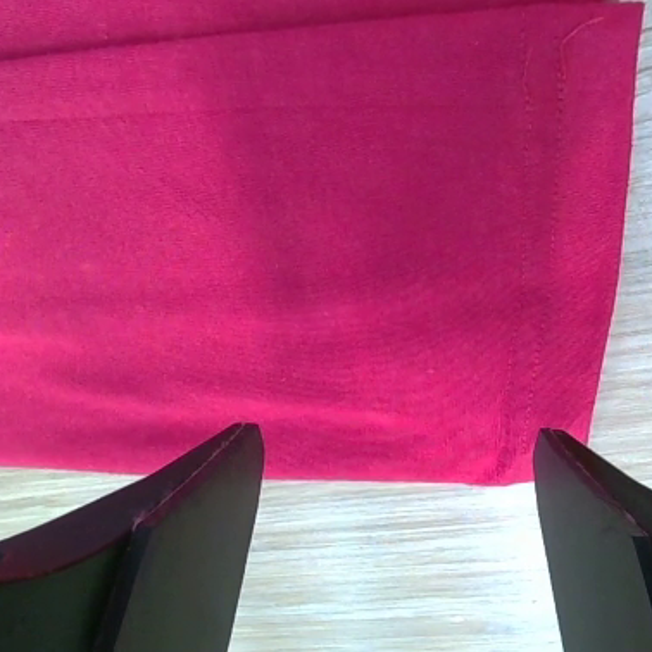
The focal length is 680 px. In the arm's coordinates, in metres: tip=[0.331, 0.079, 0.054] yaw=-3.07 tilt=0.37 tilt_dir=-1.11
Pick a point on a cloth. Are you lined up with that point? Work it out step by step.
Cloth: at (337, 237)
Where the gripper would land: (417, 350)
Gap right in the image ≈ -0.021 m
Gap up in the image ≈ 0.032 m
Image right, in the arm's axes = (cos(yaw), sin(yaw)) = (cos(-3.07), sin(-3.07)) = (-0.997, -0.072)
Image up, in the arm's axes = (-sin(yaw), cos(yaw)) = (0.072, -0.997)
Move = gap right × image right + gap up × image up = -0.021 × (-0.997, -0.072) + 0.032 × (0.072, -0.997) = (0.023, -0.030) m
Goal = tip + move = (0.331, 0.079) + (0.023, -0.030) = (0.354, 0.049) m
Length of the move = √(0.023² + (-0.030)²) = 0.038 m
Lined up (within 0.02 m)? 0.038 ≥ 0.02, so no
